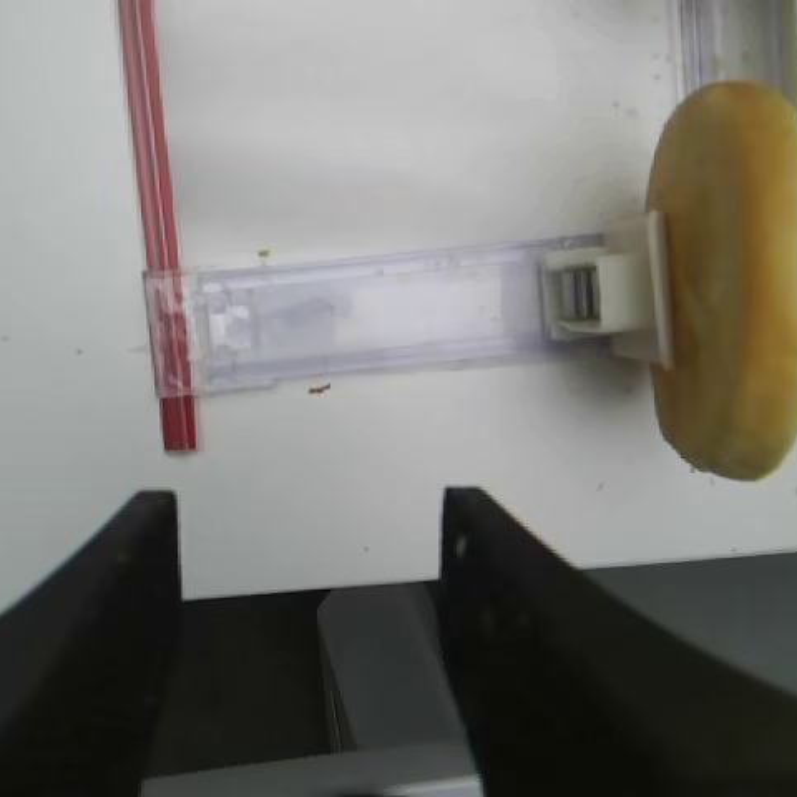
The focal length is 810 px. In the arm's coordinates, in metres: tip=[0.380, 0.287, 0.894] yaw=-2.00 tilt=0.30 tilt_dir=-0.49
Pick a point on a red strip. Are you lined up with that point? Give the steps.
Red strip: pixel (155, 190)
Spot straight below the gripper: (296, 417)
Offset right in the image ~ -0.043 m
Offset up in the image ~ 0.070 m
Image right, in the arm's axes = (cos(yaw), sin(yaw)) = (cos(-2.00), sin(-2.00)) = (-0.416, -0.909)
Image up, in the arm's axes = (-sin(yaw), cos(yaw)) = (0.909, -0.416)
Move = offset right * image right + offset up * image up = -0.043 * (-0.416, -0.909) + 0.070 * (0.909, -0.416) = (0.082, 0.010) m
New position = tip + move = (0.380, 0.287) + (0.082, 0.010) = (0.462, 0.297) m
Length of the move = sqrt(0.082**2 + 0.010**2) = 0.083 m
Lined up (within 0.02 m)? 0.083 >= 0.02, so no
